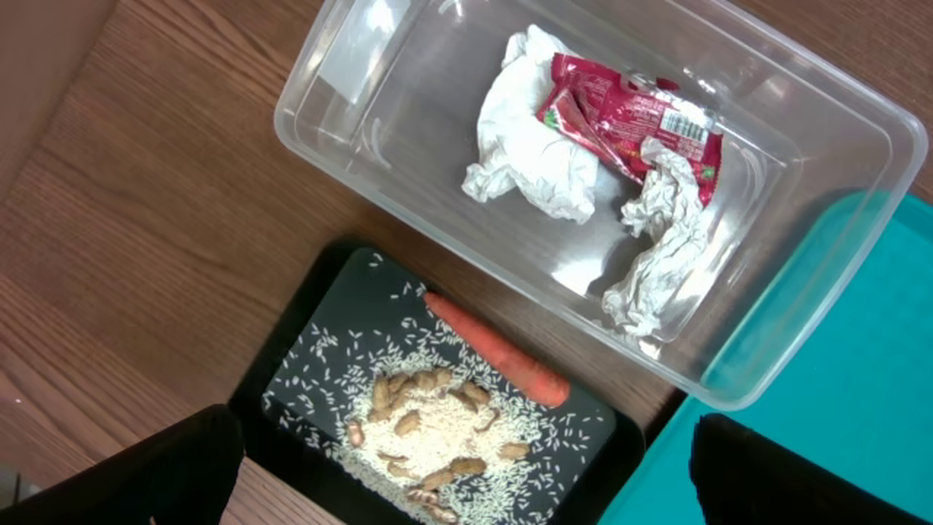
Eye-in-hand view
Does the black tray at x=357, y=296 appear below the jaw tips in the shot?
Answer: nope
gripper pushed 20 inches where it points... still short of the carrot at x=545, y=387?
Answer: nope
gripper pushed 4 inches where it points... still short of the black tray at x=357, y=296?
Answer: yep
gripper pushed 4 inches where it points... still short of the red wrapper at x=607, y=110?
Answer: yep
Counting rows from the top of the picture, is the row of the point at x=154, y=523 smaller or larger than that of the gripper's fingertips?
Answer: larger
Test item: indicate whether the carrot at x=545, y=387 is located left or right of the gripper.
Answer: right
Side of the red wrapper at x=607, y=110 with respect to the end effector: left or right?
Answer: right
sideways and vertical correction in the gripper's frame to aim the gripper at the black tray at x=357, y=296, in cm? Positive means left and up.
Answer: [8.7, -11.5]
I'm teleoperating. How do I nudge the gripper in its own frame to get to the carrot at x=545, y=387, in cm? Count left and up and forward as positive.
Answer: [-5.7, -15.9, 19.9]
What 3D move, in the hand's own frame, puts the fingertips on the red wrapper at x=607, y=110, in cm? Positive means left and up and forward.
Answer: [-9.1, 2.7, 25.1]
